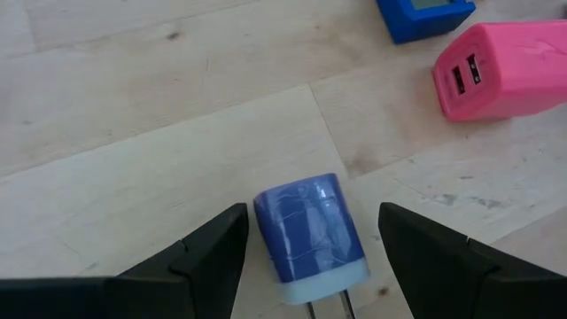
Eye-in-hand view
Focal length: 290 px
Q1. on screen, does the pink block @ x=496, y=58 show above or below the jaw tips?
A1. Above

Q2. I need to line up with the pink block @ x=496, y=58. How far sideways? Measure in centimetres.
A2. 6.8 cm to the right

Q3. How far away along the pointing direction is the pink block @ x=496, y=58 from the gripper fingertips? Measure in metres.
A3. Approximately 0.016 m

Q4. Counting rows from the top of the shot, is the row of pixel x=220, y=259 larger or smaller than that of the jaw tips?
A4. Larger

